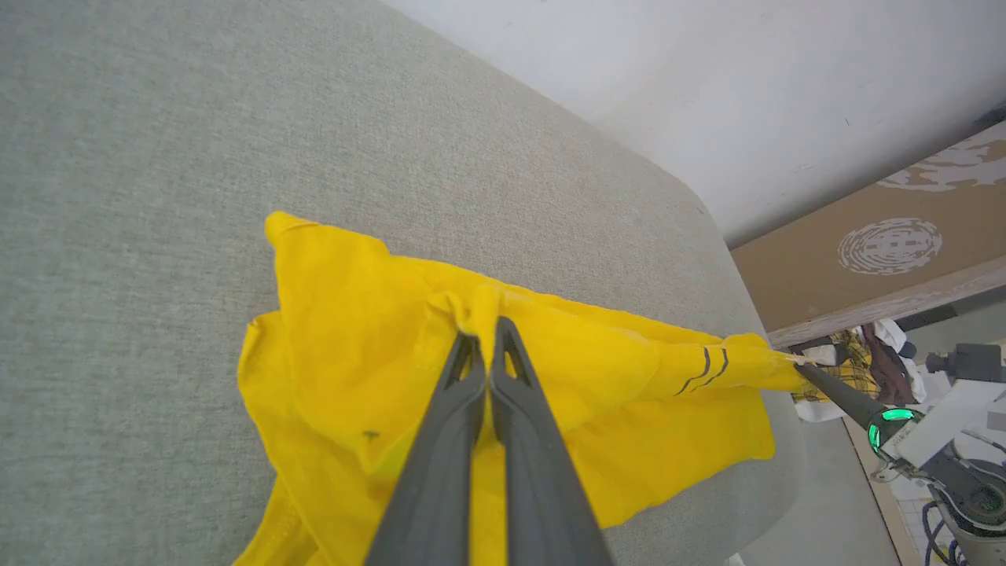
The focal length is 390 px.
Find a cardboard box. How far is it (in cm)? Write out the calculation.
Position in the image: (864, 260)
Endpoints: (866, 186), (925, 308)
Size in the image = sqrt((925 - 866)^2 + (308 - 186)^2) = 136 px
Actual size: about 29.7 cm
Depth = focal length * actual size / size in the image = 390 * 29.7 / 136 = 85.2 cm
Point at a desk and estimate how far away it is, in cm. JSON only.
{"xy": [156, 156], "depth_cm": 15.7}
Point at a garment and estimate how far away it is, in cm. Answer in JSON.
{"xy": [339, 314], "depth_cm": 15.1}
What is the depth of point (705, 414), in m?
0.330
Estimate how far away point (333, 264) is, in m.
0.157
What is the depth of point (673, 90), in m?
0.643
